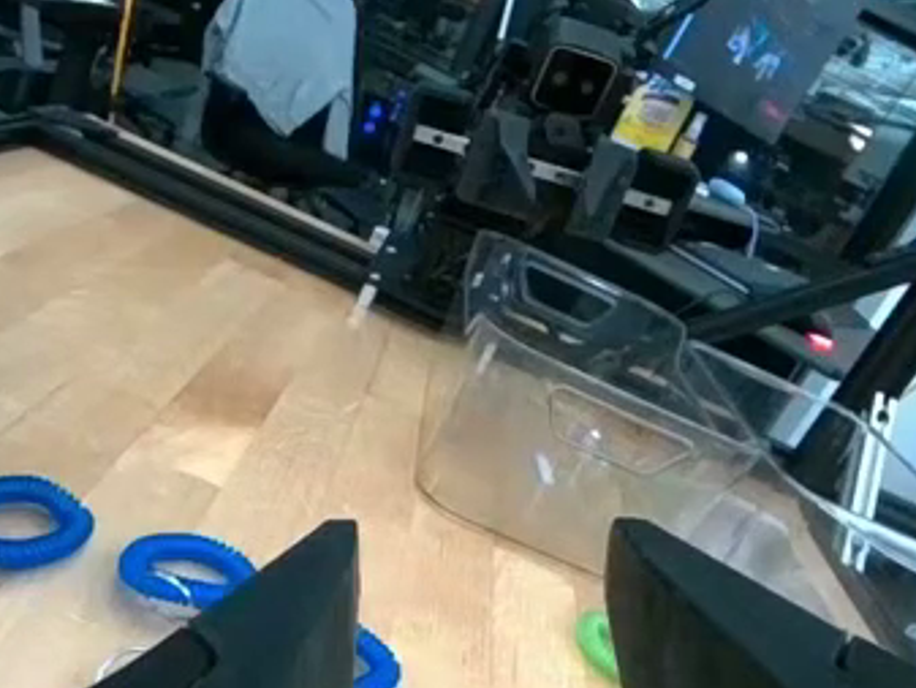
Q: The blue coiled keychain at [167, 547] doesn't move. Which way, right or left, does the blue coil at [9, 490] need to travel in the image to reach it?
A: Right
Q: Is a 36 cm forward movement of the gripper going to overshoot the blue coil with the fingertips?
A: Yep
